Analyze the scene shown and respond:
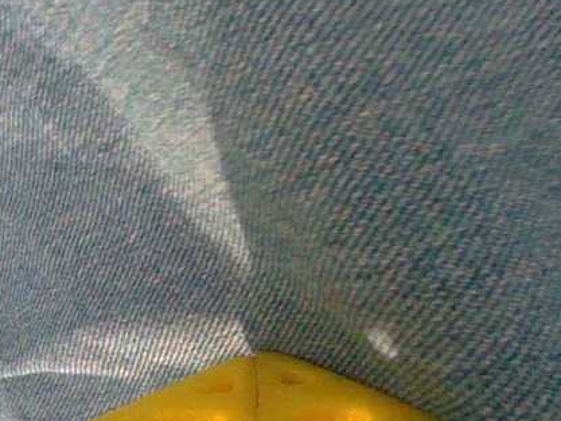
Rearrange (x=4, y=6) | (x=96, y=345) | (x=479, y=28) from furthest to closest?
(x=96, y=345), (x=4, y=6), (x=479, y=28)

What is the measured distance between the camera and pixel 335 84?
0.247 feet

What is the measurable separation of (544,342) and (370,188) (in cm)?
3.1

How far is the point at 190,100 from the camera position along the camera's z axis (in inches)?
3.28

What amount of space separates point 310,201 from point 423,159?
1.8 centimetres

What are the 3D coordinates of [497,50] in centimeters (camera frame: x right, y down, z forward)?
(2.7, -2.0, 6.6)

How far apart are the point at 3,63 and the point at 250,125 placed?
1.96 inches

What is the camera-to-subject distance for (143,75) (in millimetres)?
84

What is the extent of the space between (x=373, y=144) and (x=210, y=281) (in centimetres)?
3.9

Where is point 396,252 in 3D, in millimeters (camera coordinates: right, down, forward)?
(17, 6, 77)

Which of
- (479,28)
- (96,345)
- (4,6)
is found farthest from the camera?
(96,345)

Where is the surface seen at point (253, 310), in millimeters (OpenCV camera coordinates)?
(-5, 17, 93)

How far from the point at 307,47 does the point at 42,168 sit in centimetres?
5.7

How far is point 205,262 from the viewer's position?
0.305 ft

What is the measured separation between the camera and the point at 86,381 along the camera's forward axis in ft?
0.37

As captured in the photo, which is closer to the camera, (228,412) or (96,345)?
(228,412)

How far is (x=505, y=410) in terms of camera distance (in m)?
0.08

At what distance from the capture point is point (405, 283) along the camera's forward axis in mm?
78

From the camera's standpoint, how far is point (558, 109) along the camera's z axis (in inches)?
2.60

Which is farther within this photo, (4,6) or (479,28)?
(4,6)

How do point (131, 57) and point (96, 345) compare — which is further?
point (96, 345)

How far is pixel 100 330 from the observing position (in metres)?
0.11

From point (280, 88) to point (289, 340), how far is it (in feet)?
0.14
